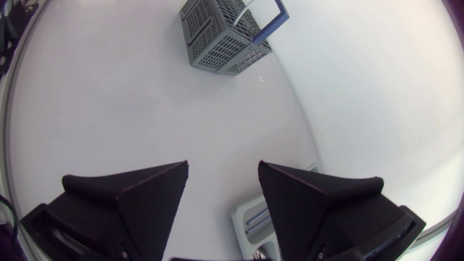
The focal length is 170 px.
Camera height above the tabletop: 8.9 in
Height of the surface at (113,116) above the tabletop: 0.0 in
